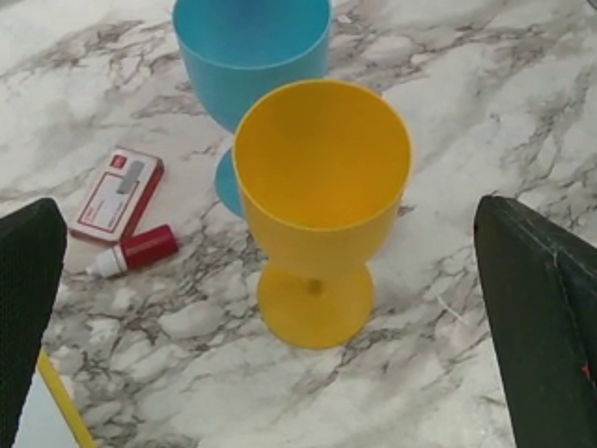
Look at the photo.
<question>Would a rule saying the gripper must be to the left of the red-capped vial, in the camera's view, be satisfied?</question>
<answer>no</answer>
<question>Turned upside down by a half turn, would the image show the red-capped vial in its right half?</question>
<answer>yes</answer>
